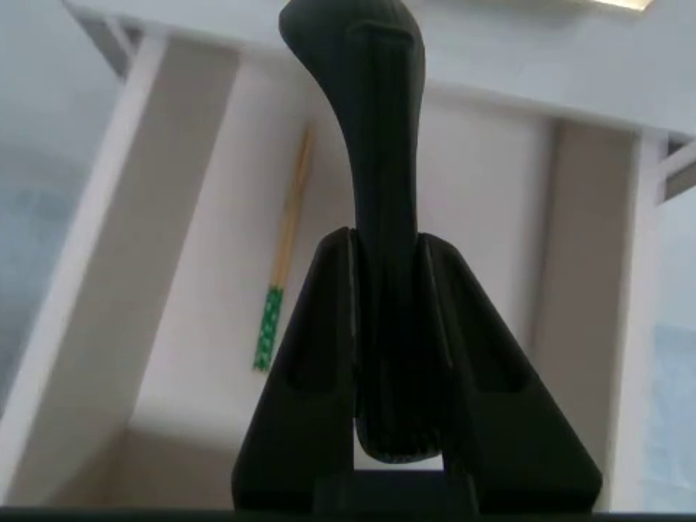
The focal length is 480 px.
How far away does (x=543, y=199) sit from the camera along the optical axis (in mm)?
381

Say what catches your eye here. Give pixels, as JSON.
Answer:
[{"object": "chopstick", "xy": [282, 254]}]

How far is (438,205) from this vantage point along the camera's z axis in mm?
388

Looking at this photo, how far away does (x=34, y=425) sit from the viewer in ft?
0.829

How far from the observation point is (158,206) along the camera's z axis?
0.324m

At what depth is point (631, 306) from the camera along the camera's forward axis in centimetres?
25.0

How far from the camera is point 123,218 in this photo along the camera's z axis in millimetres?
285

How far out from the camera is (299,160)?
1.254ft

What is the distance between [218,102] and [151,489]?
1.005ft

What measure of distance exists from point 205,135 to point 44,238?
0.510 metres

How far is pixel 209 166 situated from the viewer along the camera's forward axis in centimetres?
38.3

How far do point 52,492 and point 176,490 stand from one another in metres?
0.102

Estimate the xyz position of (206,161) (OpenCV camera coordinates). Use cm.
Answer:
(-11.3, -8.0, 38.0)

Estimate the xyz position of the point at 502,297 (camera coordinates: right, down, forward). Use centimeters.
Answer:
(12.3, 2.9, 37.7)

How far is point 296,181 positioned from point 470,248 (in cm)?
15.0
